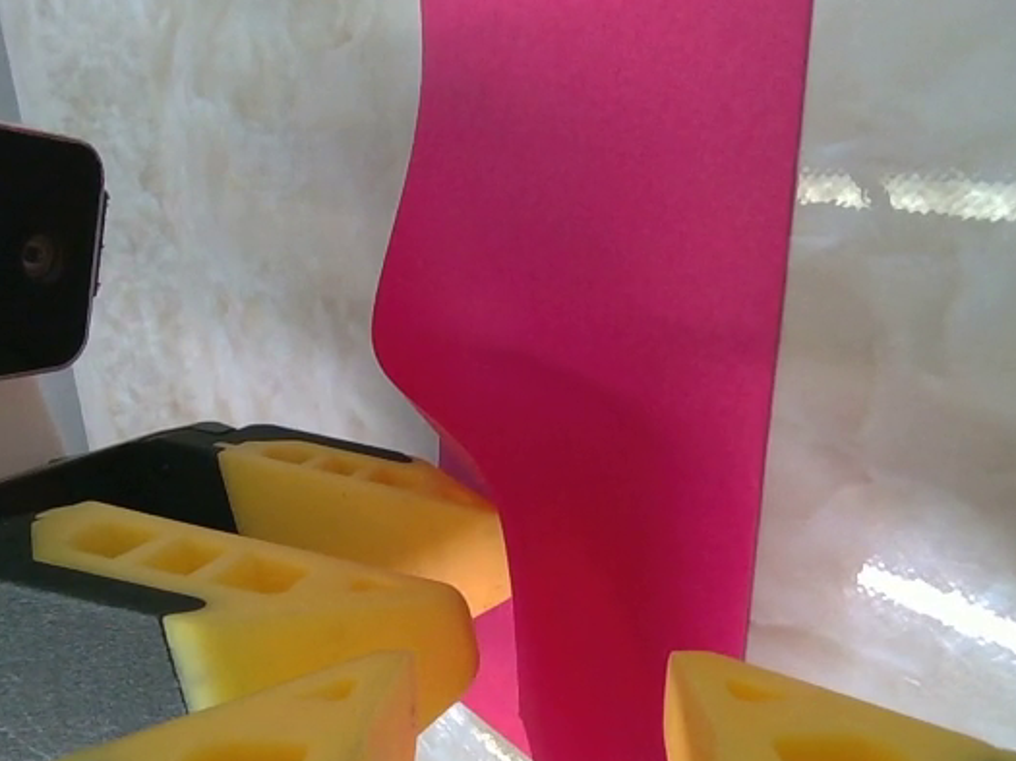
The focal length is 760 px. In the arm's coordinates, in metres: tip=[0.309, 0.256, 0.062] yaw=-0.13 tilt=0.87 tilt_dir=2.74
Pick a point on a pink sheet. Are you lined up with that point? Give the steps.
Pink sheet: at (583, 283)
Where the gripper would land, going straight down: (777, 561)
Error right in the image: about -0.044 m
Error up in the image: about 0.044 m
Image right, in the arm's axes = (cos(yaw), sin(yaw)) = (cos(-0.13), sin(-0.13)) = (0.992, -0.130)
Image up, in the arm's axes = (-sin(yaw), cos(yaw)) = (0.130, 0.992)
Move = error right * image right + error up * image up = -0.044 * (0.992, -0.130) + 0.044 * (0.130, 0.992) = (-0.038, 0.049) m
New position = tip + move = (0.309, 0.256) + (-0.038, 0.049) = (0.271, 0.305) m
Distance to move = sqrt((-0.038)^2 + 0.049^2) = 0.062 m
Lined up (within 0.02 m)? 0.062 >= 0.02, so no
